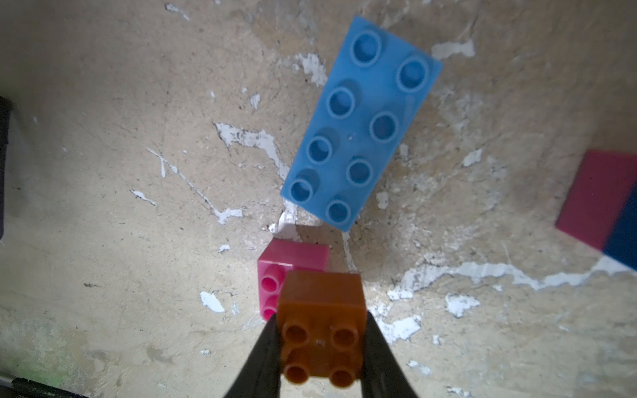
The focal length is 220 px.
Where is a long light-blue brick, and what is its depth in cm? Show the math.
Pixel: (359, 124)
Opposite edges: (317, 105), (395, 148)
Apparent span = √((395 − 317)² + (148 − 105)²) = 89 px
Real span ≈ 3.1 cm
Distance from the camera = focal length × real span / apparent span = 220 × 3.1 / 89 = 7.7 cm
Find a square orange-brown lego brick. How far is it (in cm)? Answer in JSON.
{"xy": [322, 310], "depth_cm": 7.8}
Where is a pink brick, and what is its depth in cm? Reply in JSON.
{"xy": [293, 257], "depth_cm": 10.8}
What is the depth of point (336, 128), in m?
0.081
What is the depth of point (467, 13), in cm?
8.0
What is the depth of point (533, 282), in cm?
10.4
